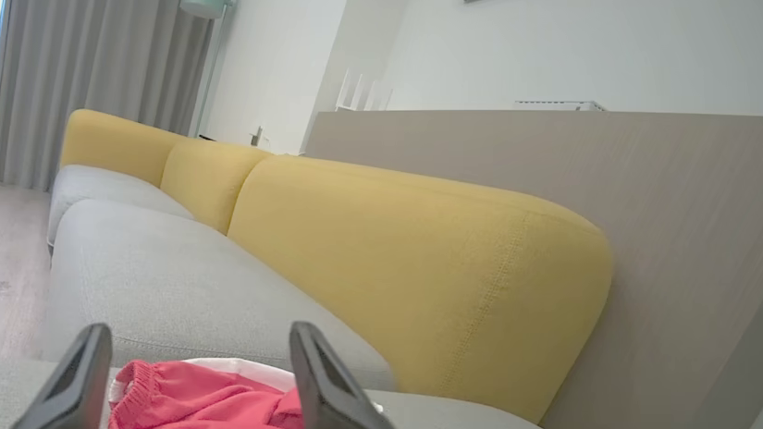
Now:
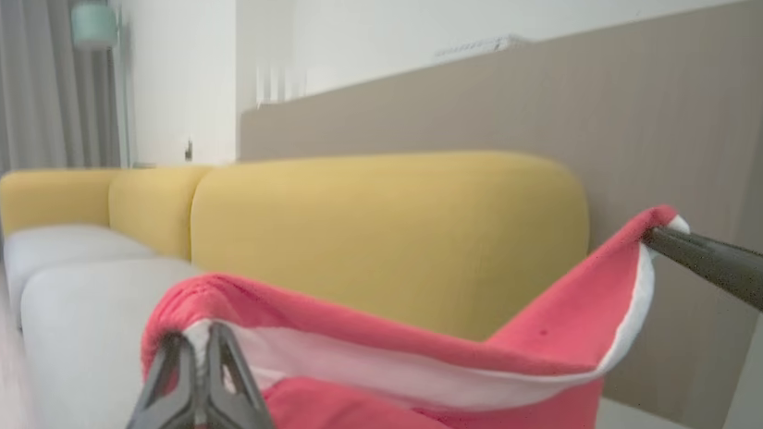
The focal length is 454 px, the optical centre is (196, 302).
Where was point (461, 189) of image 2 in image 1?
[496, 218]
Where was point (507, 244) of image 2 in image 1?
[522, 280]
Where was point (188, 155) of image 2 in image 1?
[254, 140]
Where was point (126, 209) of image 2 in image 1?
[180, 173]
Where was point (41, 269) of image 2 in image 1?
[87, 198]
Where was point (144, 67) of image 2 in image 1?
[239, 47]
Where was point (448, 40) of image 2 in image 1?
[535, 94]
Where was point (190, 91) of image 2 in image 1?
[276, 79]
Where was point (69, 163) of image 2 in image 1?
[140, 118]
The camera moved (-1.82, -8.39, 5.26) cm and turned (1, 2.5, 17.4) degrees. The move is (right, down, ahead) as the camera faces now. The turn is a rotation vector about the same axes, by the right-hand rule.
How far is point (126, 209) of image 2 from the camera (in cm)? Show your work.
In image 1: (180, 173)
Lens distortion: small
Without the rotation = (180, 173) rotated by (-1, -2.5, -17.4) degrees = (124, 195)
Shift in y = 195 - 209 = -14 px
Pixels from centre = 195 - 302 = -107 px
Depth = (focal length * move down - pixels from centre * move ahead) / shift = (454 * (-8.39) - (-107) * 5.26) / (-14) = (-3809.06 - (-562.82)) / (-14) = -3246.24 / (-14) = 231.9 cm
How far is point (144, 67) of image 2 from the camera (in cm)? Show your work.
In image 1: (239, 47)
Lens distortion: small
Without the rotation = (239, 47) rotated by (-1, -2.5, -17.4) degrees = (143, 59)
Shift in y = 59 - 67 = -8 px, too small to triangulate
Estimated depth ~ 277.1 cm
